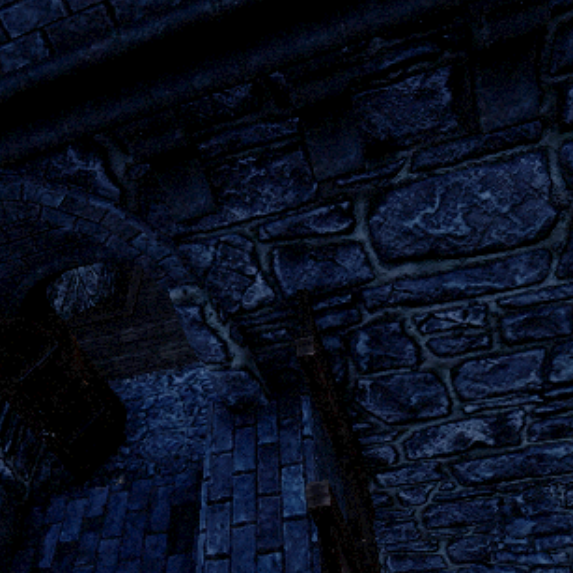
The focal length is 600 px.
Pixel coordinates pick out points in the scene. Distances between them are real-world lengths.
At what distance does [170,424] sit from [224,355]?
3.04 m

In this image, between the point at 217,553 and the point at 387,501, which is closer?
the point at 217,553

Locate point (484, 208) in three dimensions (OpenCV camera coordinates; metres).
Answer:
(1.31, -0.53, 4.34)

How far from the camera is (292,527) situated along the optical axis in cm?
444

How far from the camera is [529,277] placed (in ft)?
15.6

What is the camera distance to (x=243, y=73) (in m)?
3.22

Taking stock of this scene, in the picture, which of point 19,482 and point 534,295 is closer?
point 534,295

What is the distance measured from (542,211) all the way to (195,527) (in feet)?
13.7

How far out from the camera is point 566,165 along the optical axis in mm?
4171

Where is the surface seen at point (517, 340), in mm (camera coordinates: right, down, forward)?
(1846, 458, 5195)

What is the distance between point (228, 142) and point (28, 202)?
4.80ft

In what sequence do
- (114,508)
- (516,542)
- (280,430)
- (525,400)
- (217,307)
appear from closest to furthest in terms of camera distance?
(217,307), (280,430), (525,400), (114,508), (516,542)

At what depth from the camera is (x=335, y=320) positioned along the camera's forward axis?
4.96 metres

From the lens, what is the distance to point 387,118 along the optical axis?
388 cm

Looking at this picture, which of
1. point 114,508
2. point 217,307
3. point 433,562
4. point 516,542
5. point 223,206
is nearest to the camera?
point 223,206

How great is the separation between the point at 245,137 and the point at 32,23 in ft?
4.76

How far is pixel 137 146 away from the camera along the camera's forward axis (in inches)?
138

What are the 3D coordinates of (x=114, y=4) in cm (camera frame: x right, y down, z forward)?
(-86, -138, 288)

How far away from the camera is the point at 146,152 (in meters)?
3.53

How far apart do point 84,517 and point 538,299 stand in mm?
4960

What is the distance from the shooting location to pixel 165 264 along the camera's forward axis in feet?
14.5

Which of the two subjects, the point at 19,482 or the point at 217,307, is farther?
the point at 19,482

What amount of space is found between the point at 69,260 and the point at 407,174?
3243mm
